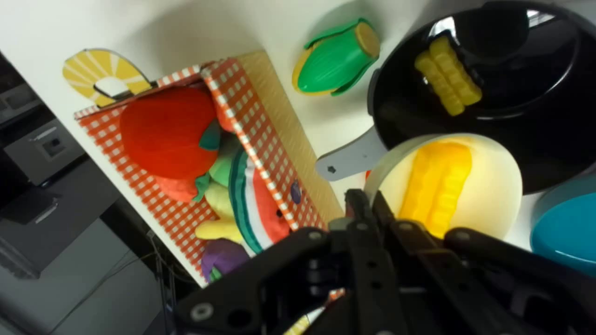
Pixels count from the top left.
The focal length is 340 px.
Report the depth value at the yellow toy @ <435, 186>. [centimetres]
18.2 cm
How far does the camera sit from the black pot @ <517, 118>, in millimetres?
241 mm
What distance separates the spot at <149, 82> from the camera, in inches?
9.6 in
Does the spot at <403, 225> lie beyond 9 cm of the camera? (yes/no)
Yes
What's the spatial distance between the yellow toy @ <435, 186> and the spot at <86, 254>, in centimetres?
245.2 cm
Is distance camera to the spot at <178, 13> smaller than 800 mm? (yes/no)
Yes
